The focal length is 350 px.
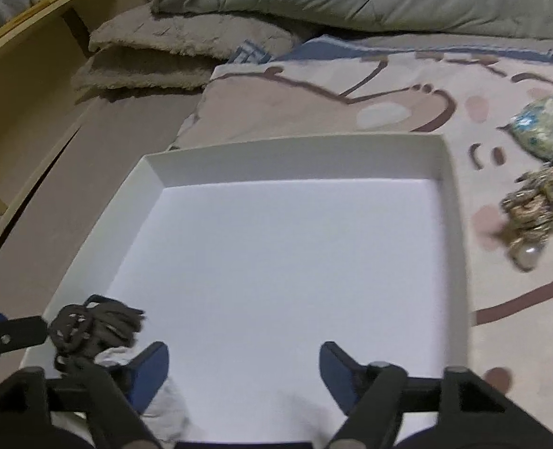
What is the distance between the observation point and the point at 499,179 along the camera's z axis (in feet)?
0.883

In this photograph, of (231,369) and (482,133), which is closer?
(231,369)

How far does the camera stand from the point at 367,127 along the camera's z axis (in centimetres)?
37.5

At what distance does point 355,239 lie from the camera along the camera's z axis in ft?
0.909

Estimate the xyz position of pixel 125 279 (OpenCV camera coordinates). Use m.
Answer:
(-0.146, 0.052, 0.317)

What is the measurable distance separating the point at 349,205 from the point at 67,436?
280mm

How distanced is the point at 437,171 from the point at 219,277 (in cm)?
21.2

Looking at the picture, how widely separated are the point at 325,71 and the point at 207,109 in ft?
0.553

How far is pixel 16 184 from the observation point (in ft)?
1.793

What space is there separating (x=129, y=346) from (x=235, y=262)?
0.113 m

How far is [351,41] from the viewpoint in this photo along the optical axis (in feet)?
1.931

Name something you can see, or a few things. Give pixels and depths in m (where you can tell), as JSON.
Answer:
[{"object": "blue-green pouch", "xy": [552, 133]}, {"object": "gold ornament", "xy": [538, 204], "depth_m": 0.203}, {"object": "white shallow box", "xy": [454, 196], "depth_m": 0.230}, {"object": "white scrunchie", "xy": [168, 406], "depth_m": 0.190}]

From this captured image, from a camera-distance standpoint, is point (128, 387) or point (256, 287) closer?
point (128, 387)

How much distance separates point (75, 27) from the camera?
33.07 inches

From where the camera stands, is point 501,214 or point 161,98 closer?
point 501,214

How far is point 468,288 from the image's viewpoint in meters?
0.177

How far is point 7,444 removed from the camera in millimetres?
41

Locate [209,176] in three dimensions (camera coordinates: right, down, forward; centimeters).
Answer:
(-7.0, -5.1, 37.1)
